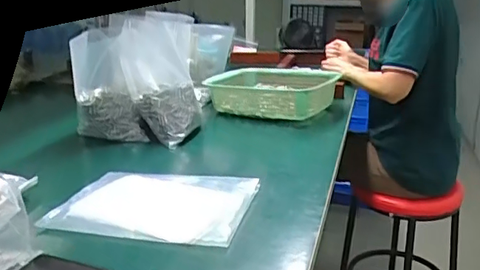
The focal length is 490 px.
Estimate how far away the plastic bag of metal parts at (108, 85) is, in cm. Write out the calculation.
Edge pixels: (90, 29), (120, 141)
Physical size ≈ 22.1 cm
Apparent size = √((120 - 90)² + (141 - 29)²) = 116 px
Depth = focal length × physical size / apparent size = 490 × 22.1 / 116 = 93.4 cm
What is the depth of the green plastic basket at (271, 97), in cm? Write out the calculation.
Edge pixels: (203, 84), (336, 84)
Physical size ≈ 31.1 cm
Apparent size = 336 - 203 = 133 px
Depth = focal length × physical size / apparent size = 490 × 31.1 / 133 = 114.6 cm
